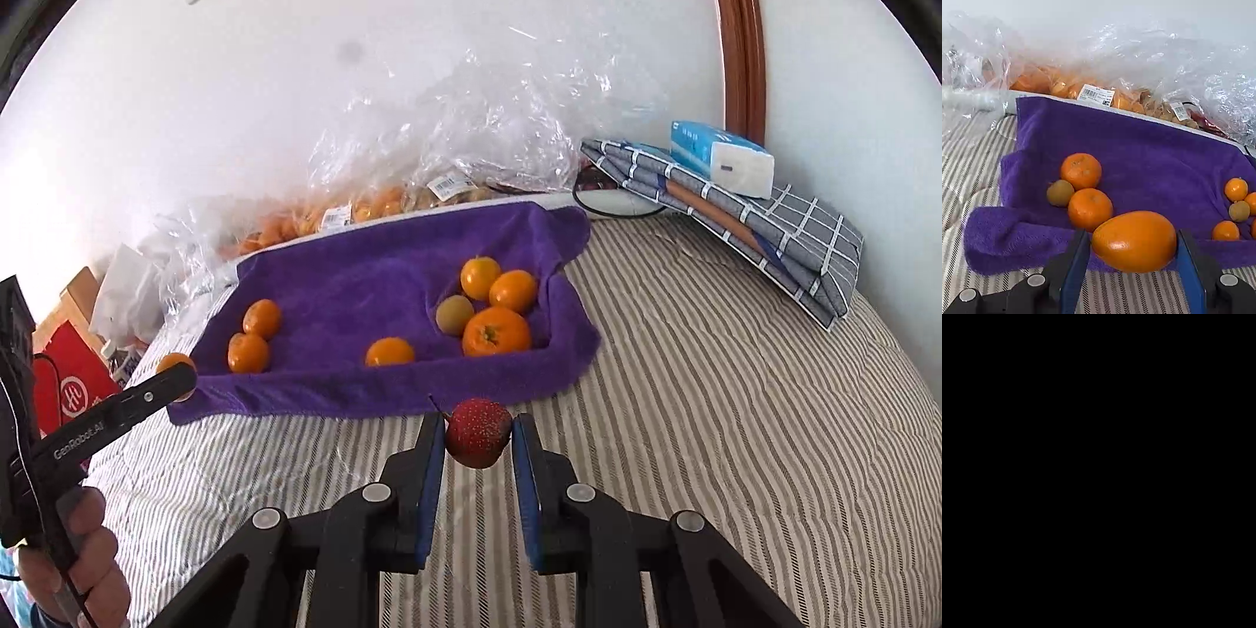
depth check: the large oval orange fruit at pixel 1134,240 beyond the purple towel at pixel 1147,149? Write 1 for yes and 0 for no. -> 0
Tell me whether the brownish fruit at pixel 1060,192 is closer to the camera than the spot at 1242,281. Write 1 for yes and 0 for no. -> 0
Which is farther away in this picture, the spot at 979,154 or the spot at 1219,61? -> The spot at 1219,61.
Tell me the distance from the viewpoint to the spot at 1108,20. -> Approximately 15.8 inches.
